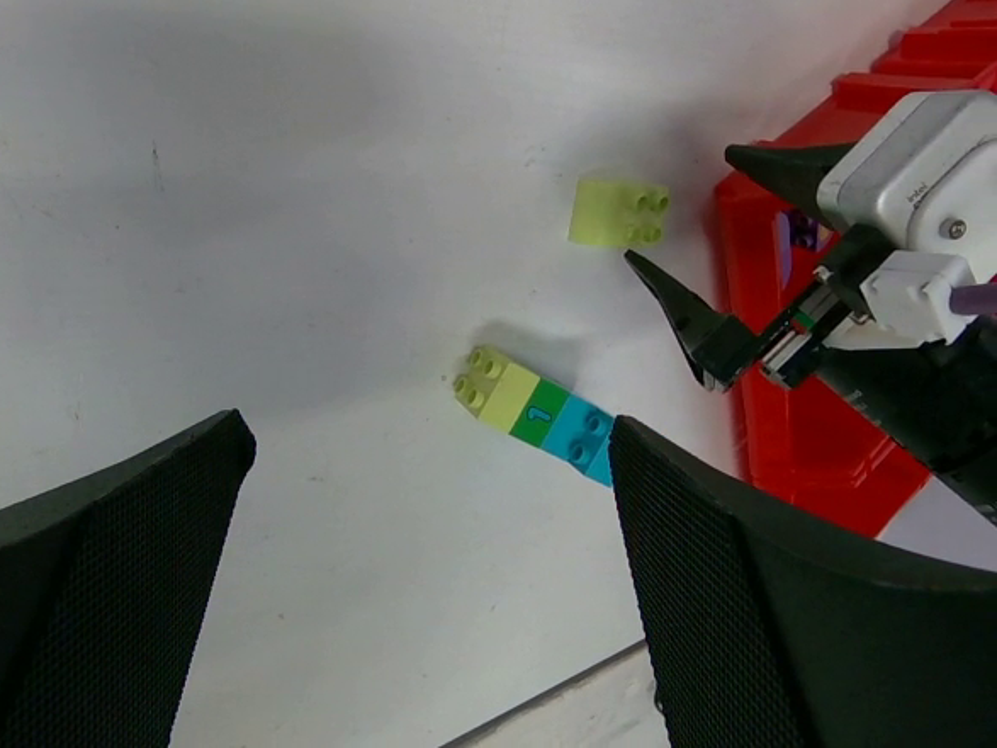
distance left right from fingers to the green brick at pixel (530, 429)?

About 1.7 inches right.

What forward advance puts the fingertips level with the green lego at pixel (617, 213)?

Approximately 7.1 inches.

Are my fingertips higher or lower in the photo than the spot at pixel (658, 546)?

The fingertips are higher in the photo.

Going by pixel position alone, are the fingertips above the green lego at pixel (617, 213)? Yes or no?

No.

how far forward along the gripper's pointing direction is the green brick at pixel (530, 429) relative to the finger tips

3.6 inches along the approach axis.

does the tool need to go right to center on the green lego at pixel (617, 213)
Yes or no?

Yes

